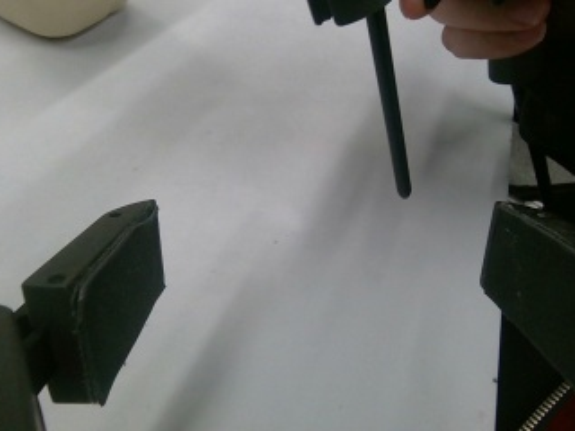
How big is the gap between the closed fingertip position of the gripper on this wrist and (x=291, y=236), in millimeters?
90

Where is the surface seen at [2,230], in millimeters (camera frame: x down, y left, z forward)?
(7, 123, 165)

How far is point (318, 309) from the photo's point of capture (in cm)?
18.5

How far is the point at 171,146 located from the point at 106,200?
48mm

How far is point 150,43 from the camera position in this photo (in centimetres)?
25.7

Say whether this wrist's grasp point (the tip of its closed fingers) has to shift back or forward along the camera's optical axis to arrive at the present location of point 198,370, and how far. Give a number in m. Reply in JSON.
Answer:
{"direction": "forward", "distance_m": 0.042}

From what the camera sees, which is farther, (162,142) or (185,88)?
(185,88)

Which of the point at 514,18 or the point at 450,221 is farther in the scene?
the point at 450,221

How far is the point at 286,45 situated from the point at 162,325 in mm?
227

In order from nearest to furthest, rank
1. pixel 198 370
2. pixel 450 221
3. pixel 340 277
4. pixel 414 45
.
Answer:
pixel 198 370
pixel 340 277
pixel 450 221
pixel 414 45

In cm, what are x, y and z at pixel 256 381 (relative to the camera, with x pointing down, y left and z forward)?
(6.8, 1.3, 16.0)

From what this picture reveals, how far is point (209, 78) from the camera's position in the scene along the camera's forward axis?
253 mm

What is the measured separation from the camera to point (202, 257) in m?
0.183

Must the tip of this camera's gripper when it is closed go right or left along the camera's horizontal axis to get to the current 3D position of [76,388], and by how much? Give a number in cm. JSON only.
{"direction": "left", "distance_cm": 4.5}

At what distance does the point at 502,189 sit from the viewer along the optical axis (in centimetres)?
27.0

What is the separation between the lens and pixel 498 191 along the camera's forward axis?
10.58 inches

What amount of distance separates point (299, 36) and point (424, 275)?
0.683 feet

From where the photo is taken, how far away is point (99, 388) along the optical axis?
0.069m

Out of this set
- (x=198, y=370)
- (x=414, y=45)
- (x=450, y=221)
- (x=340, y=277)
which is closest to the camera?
(x=198, y=370)

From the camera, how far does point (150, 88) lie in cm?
23.4

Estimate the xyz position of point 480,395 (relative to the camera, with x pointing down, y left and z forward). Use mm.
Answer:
(84, -90, 182)

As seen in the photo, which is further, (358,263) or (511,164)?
(511,164)

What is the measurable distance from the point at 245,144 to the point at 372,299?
113 mm

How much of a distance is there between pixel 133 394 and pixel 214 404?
0.031 meters

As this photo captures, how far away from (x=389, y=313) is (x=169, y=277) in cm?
10.7

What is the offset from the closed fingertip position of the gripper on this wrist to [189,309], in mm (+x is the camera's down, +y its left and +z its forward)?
(33, 51, 55)

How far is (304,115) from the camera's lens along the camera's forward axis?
25.8cm
